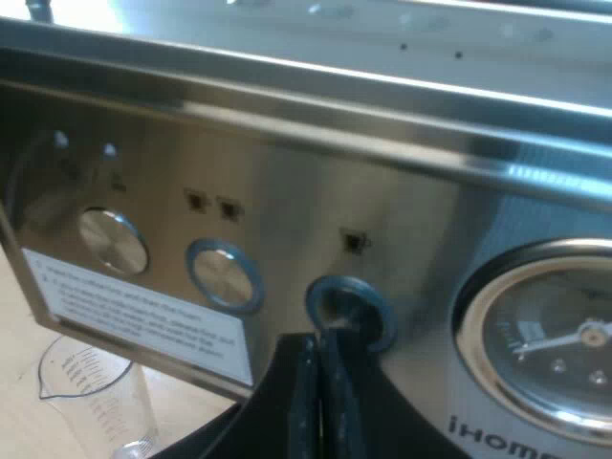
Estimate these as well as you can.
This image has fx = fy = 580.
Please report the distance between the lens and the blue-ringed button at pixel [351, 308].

12 cm

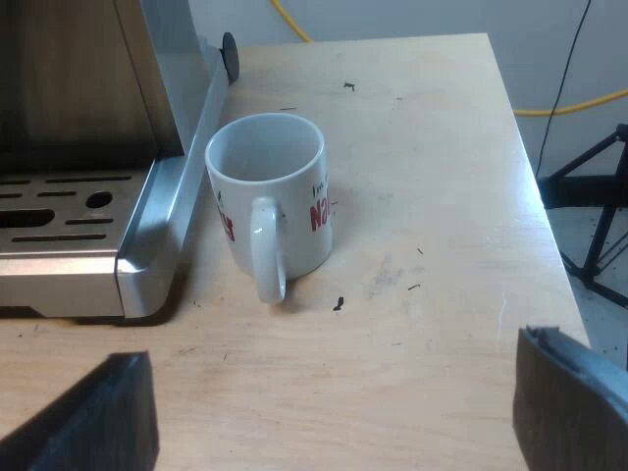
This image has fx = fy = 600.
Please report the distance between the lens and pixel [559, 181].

147 cm

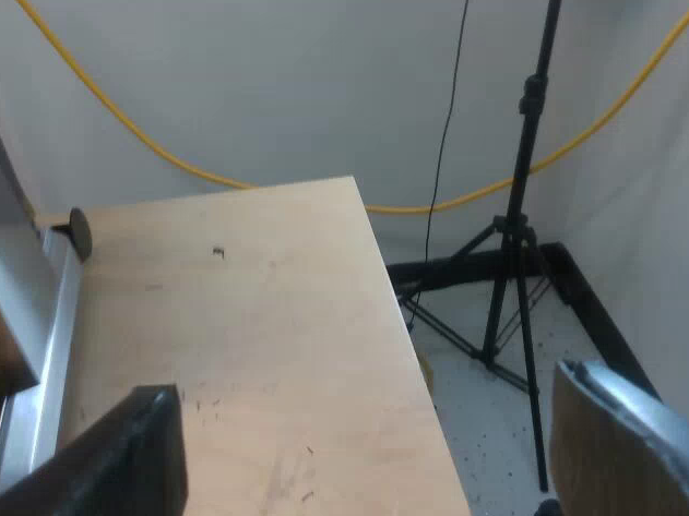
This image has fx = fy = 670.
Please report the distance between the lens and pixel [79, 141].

112 cm

